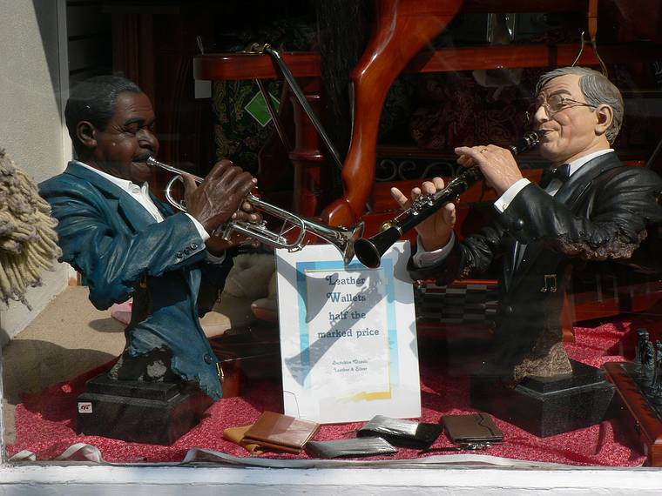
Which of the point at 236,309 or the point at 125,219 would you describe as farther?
the point at 236,309

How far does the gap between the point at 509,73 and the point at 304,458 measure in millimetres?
1312

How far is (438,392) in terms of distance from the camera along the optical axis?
2.71 meters

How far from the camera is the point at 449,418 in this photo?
2531mm

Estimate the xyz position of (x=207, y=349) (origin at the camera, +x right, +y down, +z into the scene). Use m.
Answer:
(-0.37, 0.30, 2.54)

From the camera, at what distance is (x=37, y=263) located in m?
2.18

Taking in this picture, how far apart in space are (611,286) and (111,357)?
1.61 m

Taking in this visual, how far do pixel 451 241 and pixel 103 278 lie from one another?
3.31ft

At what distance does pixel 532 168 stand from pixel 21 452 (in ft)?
5.59

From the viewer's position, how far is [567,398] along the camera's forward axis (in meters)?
2.49

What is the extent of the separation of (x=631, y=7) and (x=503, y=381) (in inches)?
46.6

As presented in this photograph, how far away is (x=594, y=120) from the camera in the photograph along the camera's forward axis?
95.6 inches

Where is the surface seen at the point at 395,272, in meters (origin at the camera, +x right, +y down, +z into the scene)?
(0.19, 0.08, 2.59)

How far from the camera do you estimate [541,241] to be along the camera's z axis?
7.87 ft

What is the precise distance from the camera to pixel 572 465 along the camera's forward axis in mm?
2377

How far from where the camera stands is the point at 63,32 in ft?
7.99

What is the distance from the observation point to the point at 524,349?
8.41ft

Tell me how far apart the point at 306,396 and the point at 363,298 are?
1.13 ft

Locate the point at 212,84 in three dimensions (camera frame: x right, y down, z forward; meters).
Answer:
(-0.35, -0.48, 2.51)
